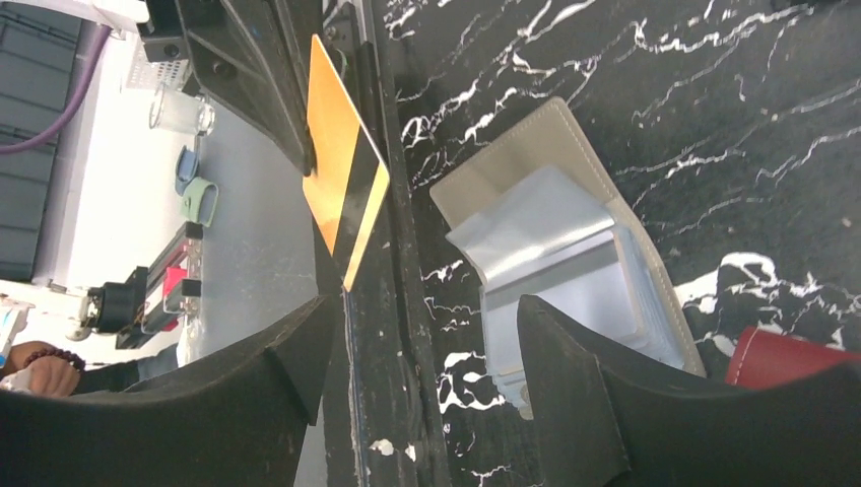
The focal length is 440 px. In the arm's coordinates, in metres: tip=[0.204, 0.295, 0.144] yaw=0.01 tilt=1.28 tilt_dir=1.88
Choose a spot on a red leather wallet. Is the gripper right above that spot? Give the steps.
Red leather wallet: at (776, 359)
Going straight down, the gripper lands at: (598, 329)
Offset right in the picture: about 0.080 m
Offset up in the picture: about -0.020 m
Picture right, in the arm's axes = (cos(yaw), sin(yaw)) = (cos(0.01), sin(0.01)) = (1.000, 0.010)
Picture up, in the arm's axes = (-sin(yaw), cos(yaw)) = (-0.010, 1.000)
Move = offset right * picture right + offset up * picture up = 0.080 * (1.000, 0.010) + (-0.020) * (-0.010, 1.000) = (0.080, -0.019) m
Goal = tip + move = (0.204, 0.295) + (0.080, -0.019) = (0.284, 0.276) m
Distance to move = sqrt(0.080^2 + (-0.019)^2) = 0.082 m
Lined up (within 0.02 m)? 0.082 >= 0.02, so no
